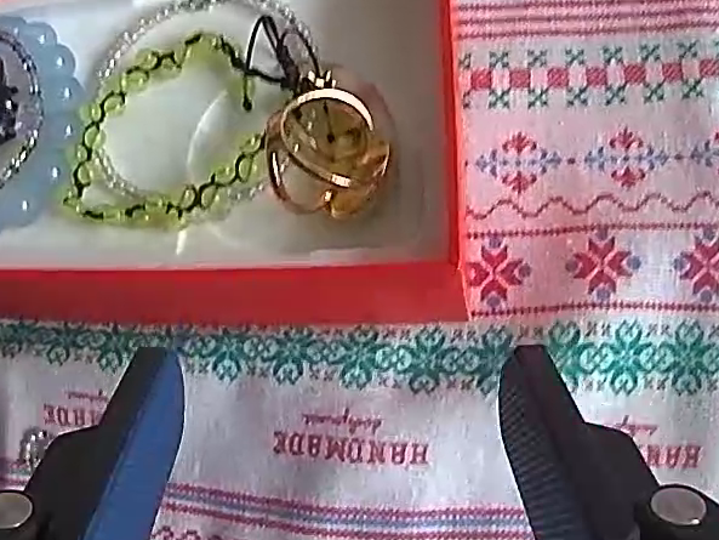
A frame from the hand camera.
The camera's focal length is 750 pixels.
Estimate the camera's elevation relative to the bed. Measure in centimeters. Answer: about 19.1 cm
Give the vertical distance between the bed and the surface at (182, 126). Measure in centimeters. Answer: about 2.2 cm
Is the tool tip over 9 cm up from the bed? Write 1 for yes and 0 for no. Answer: 0
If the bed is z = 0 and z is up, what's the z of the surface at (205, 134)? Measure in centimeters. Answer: about 2.3 cm
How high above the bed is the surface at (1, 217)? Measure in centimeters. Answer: about 2.9 cm
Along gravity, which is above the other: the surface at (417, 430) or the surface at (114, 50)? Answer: the surface at (114, 50)
